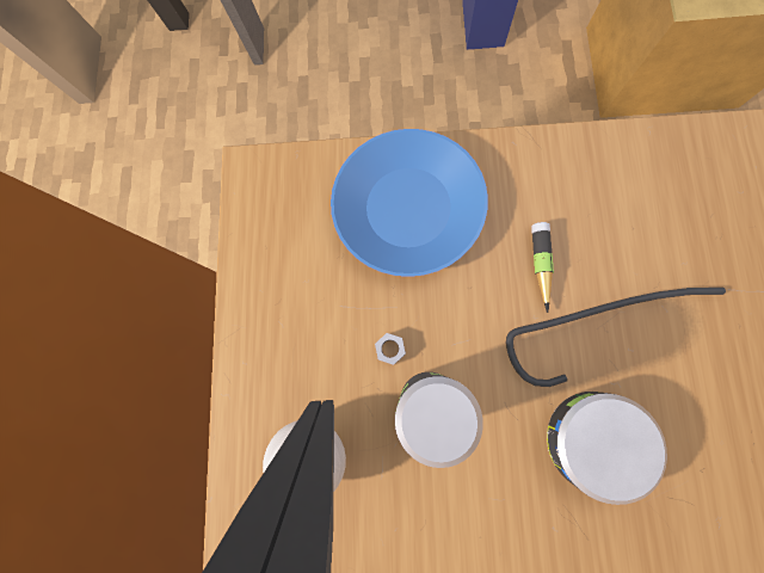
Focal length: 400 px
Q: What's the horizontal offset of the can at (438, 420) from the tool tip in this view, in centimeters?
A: 5.8 centimeters to the right or so.
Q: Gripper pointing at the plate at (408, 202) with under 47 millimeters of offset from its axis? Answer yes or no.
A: no
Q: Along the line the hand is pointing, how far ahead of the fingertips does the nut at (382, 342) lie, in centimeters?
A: Approx. 21.4 centimeters.
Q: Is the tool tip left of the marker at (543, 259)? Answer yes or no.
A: yes
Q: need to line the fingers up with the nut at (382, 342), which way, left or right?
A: The answer is right.
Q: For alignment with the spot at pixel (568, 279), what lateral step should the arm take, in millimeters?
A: Best guess: 205 millimeters to the right.
